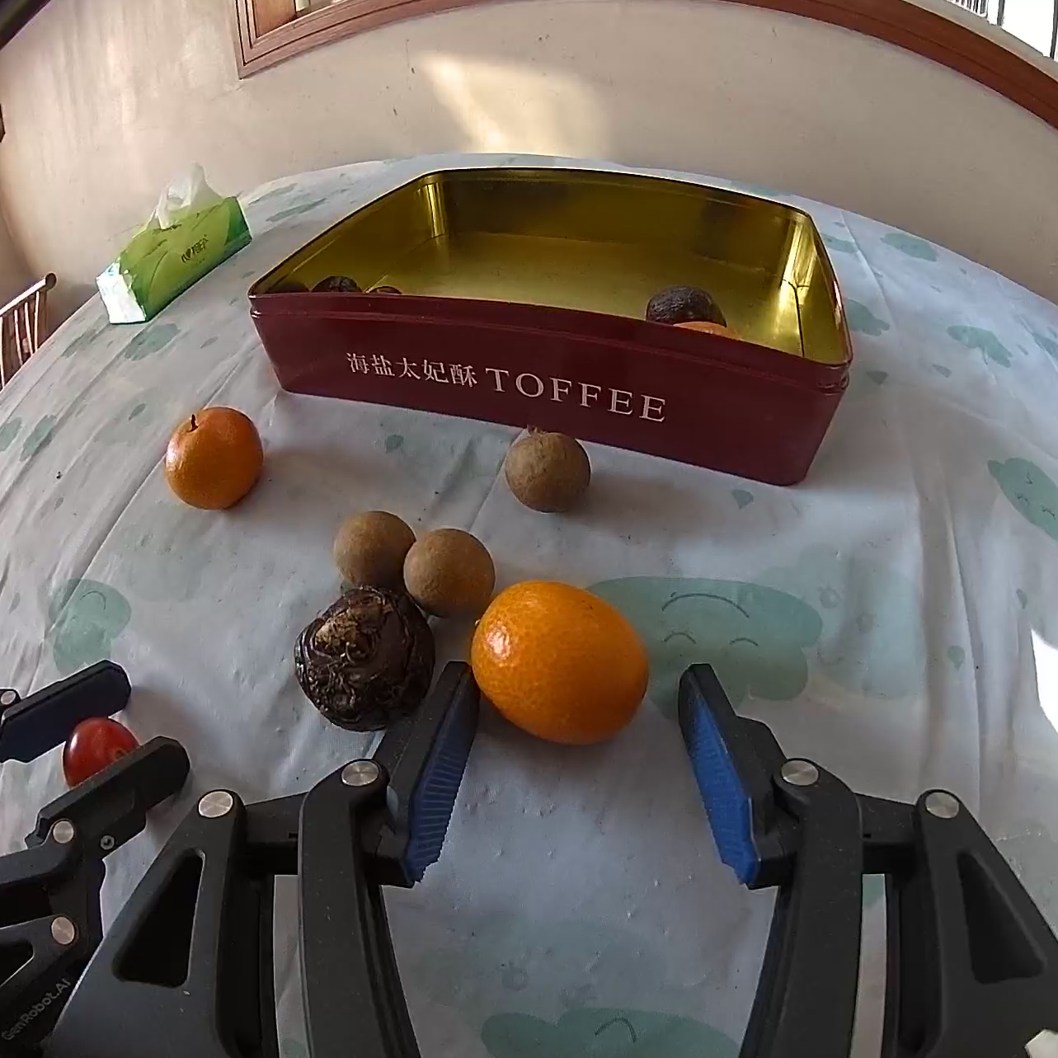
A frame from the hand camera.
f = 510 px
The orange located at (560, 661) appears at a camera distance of 4 inches.
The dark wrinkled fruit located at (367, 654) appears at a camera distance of 4 inches.
